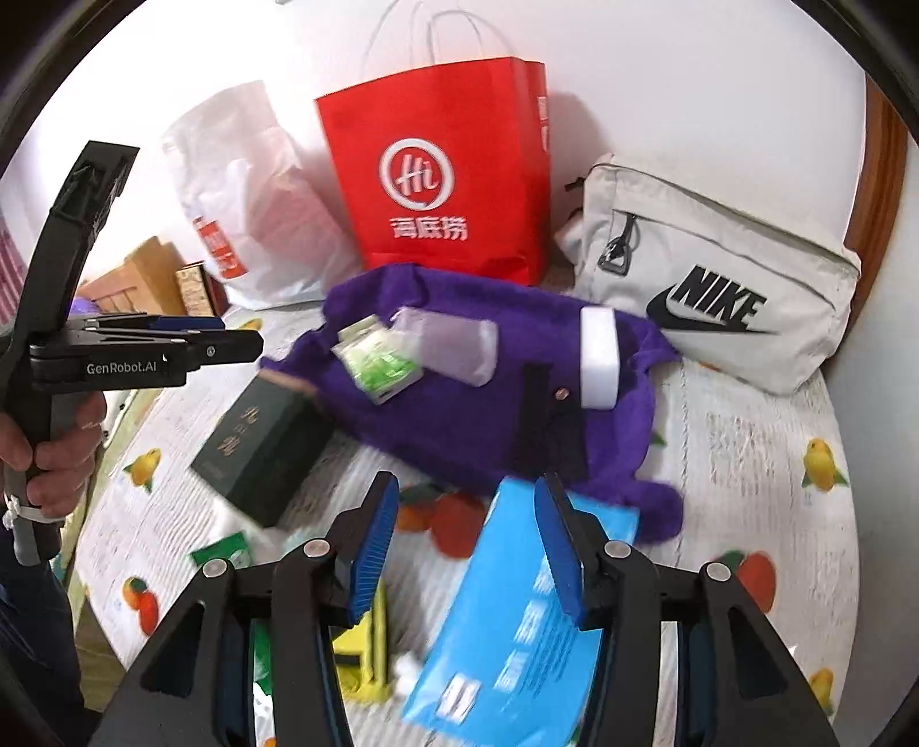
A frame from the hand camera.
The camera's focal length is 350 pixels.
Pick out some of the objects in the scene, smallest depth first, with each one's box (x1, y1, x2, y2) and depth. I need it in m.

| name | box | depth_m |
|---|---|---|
| yellow package | [333, 583, 391, 703] | 0.170 |
| green and white packet | [190, 532, 254, 569] | 0.212 |
| dark green box | [191, 376, 334, 527] | 0.236 |
| white Nike bag | [558, 156, 860, 394] | 0.237 |
| white plastic bag | [163, 81, 360, 309] | 0.288 |
| purple cloth | [261, 265, 682, 542] | 0.295 |
| red paper bag | [317, 57, 550, 284] | 0.300 |
| green packet | [333, 315, 423, 405] | 0.329 |

